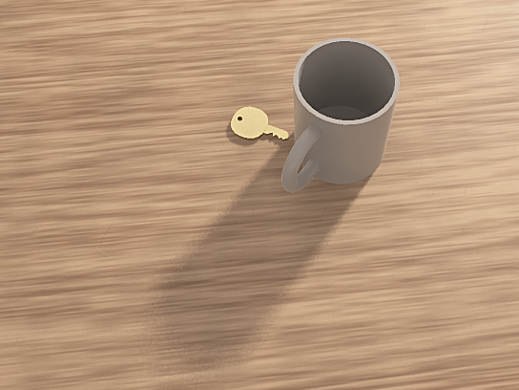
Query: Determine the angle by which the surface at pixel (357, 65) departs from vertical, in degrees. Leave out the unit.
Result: 0
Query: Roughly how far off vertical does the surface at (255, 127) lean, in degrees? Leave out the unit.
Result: 90
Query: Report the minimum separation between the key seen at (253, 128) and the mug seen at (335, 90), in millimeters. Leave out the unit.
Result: 4
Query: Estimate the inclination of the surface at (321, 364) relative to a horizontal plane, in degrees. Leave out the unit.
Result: 0
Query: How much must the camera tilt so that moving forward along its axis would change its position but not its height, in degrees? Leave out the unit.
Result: 64
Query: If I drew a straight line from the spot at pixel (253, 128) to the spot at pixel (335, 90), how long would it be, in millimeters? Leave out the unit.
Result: 69
